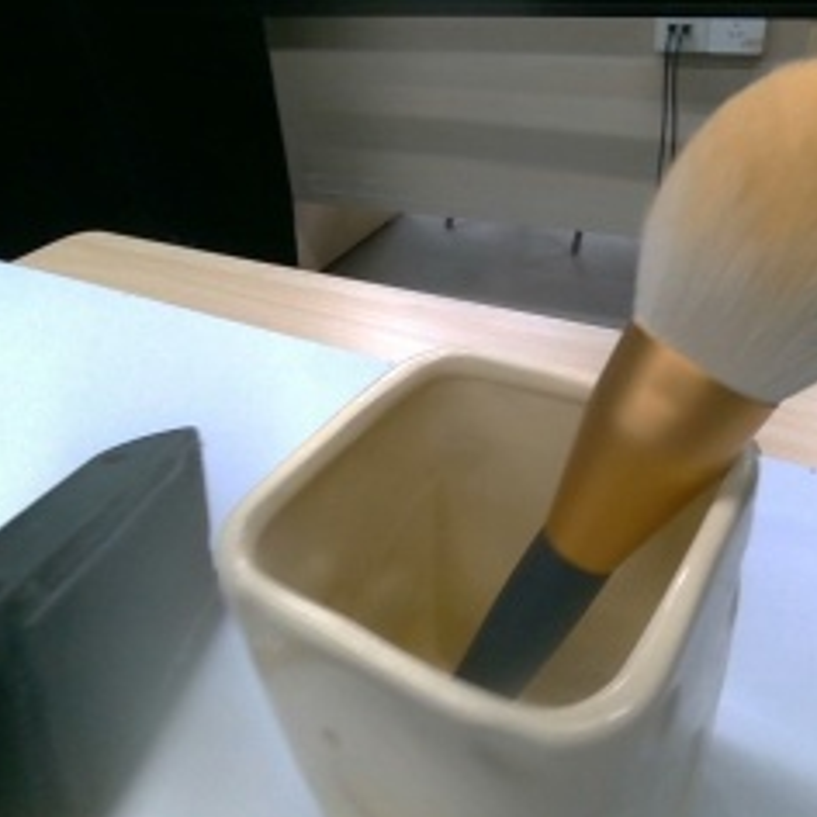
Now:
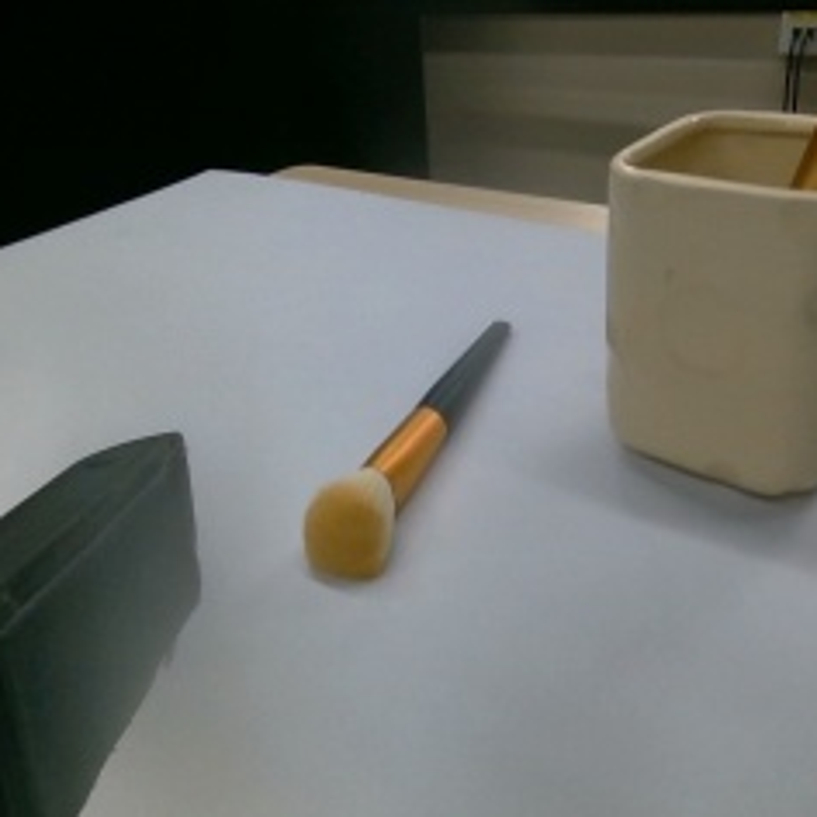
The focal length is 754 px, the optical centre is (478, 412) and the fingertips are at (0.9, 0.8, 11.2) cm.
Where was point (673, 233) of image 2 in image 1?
[314, 695]
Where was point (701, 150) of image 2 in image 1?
[434, 402]
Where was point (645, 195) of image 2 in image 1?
[259, 625]
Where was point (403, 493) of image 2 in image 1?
out of view
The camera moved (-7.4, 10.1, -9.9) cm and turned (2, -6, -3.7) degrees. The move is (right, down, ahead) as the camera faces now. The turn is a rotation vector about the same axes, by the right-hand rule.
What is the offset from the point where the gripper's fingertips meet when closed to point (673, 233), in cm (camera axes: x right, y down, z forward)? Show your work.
Match in image 1: (314, 695)
Lens distortion: small
Without the rotation = (314, 695) rotated by (-2, 6, 3.7) degrees = (375, 711)
Shift in y = 711 - 233 = 478 px
Pixels from centre = 711 - 412 = 299 px
Depth = (focal length * move down - pixels from centre * move ahead) / shift = (754 * 10.1 - 299 * (-9.9)) / 478 = (7615.4 - (-2960.1)) / 478 = 10575.5 / 478 = 22.1 cm
Right of the camera = (x - centre x) * depth / focal length = (673 - 478) * 22.1 / 754 = 5.7 cm
Down from the camera = (y - centre y) * depth / focal length = (233 - 412) * 22.1 / 754 = -5.2 cm
From the fingertips = (right, down, depth) - fingertips = (5.7, -5.2, 22.1) - (0.9, 0.8, 11.2) = (4.8, -6.0, 10.9) cm
Between the fingers? no
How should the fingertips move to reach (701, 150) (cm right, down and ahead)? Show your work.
Match in image 1: (434, 402)
Lens distortion: small
Without the rotation = (434, 402) rotated by (-2, 6, 3.7) degrees = (513, 428)
Shift in y = 428 - 150 = 278 px
Pixels from centre = 428 - 412 = 16 px
Depth = (focal length * move down - pixels from centre * move ahead) / shift = (754 * 10.1 - 16 * (-9.9)) / 278 = (7615.4 - (-158.4)) / 278 = 7773.8 / 278 = 28.0 cm
Right of the camera = (x - centre x) * depth / focal length = (701 - 478) * 28.0 / 754 = 8.3 cm
Down from the camera = (y - centre y) * depth / focal length = (150 - 412) * 28.0 / 754 = -9.7 cm
From the fingertips = (right, down, depth) - fingertips = (8.3, -9.7, 28.0) - (0.9, 0.8, 11.2) = (7.4, -10.5, 16.8) cm
Between the fingers? no
